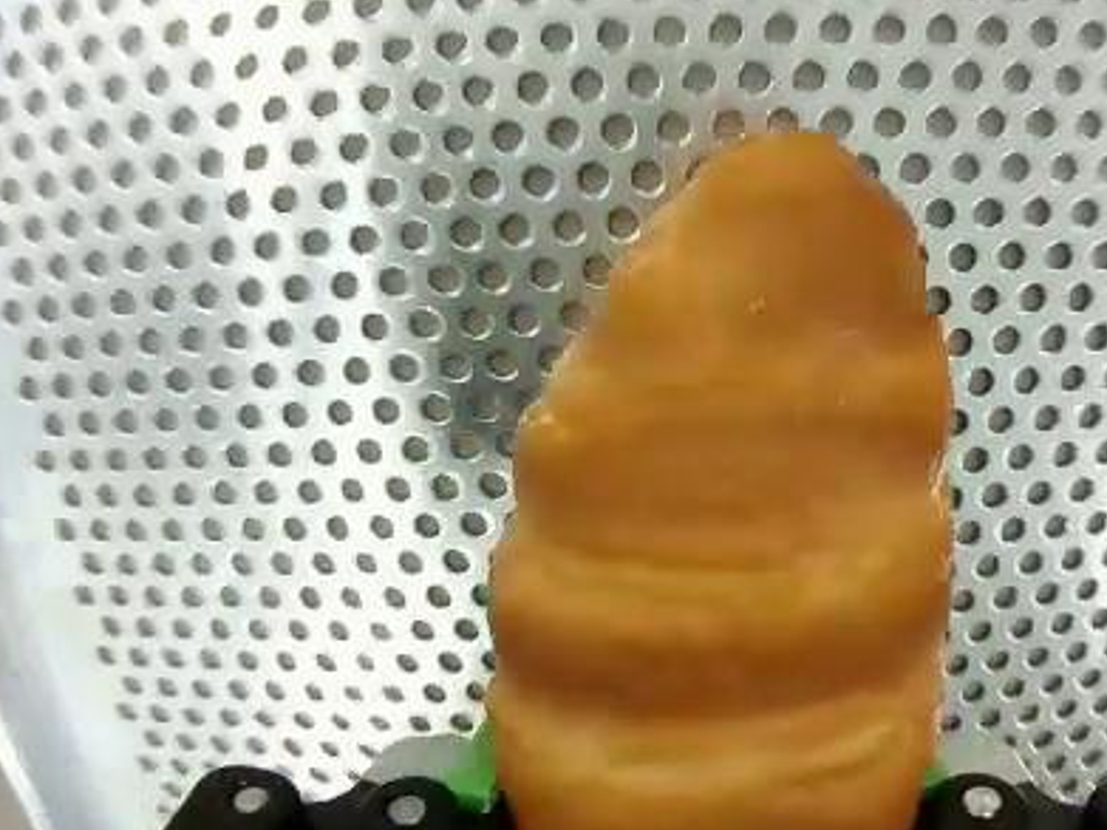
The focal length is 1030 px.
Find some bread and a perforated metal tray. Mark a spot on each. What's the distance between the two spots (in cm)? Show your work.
Bread: pixel (720, 593), depth ≈ 9.7 cm
Perforated metal tray: pixel (256, 111), depth ≈ 14.3 cm
Gap in the image plane ≈ 9.3 cm
Depth gap = 14.3 − 9.7 = 4.6 cm
Distance = √(gap in the image plane² + depth gap²) = √(9.3² + 4.6²) = 10.4 cm
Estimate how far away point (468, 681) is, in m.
0.179
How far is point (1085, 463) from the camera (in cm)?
17.1
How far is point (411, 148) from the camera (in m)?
0.148
